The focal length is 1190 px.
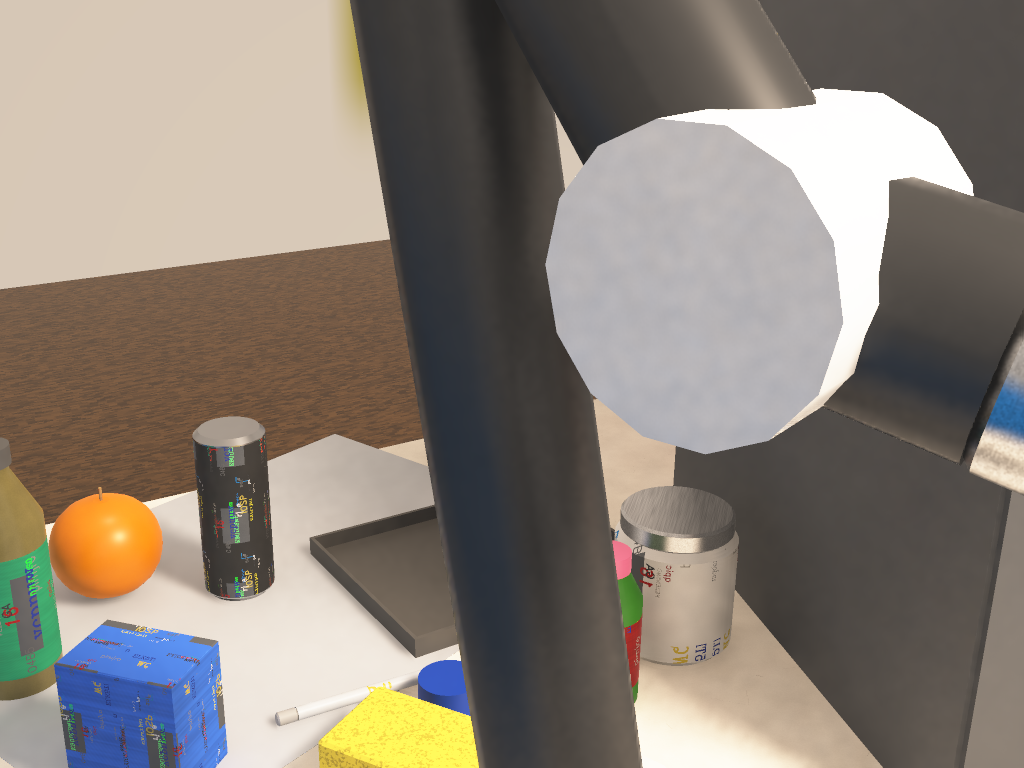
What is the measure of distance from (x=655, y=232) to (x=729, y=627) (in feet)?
1.943

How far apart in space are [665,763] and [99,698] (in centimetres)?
34.0

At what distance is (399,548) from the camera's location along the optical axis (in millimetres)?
986

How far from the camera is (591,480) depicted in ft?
1.473

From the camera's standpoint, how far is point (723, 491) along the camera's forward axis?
94.4 centimetres

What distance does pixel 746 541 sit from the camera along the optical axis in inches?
35.75

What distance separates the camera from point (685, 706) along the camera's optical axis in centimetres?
79.1

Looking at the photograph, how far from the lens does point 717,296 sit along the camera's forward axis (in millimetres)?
298

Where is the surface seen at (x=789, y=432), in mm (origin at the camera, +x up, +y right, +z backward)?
(-34, 193, -825)

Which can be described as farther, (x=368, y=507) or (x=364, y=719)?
(x=368, y=507)

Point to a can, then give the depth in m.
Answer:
(234, 507), 0.878 m

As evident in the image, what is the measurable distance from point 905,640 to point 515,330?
0.398 metres

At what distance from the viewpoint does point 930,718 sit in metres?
0.678

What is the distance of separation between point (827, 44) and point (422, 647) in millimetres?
485

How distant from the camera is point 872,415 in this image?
31.1cm

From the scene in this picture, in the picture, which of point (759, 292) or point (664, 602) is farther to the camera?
point (664, 602)

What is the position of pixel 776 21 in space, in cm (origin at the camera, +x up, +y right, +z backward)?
(24.4, 17.8, -80.0)

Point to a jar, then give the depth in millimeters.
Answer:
[682, 571], 802 millimeters

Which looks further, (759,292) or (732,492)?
(732,492)
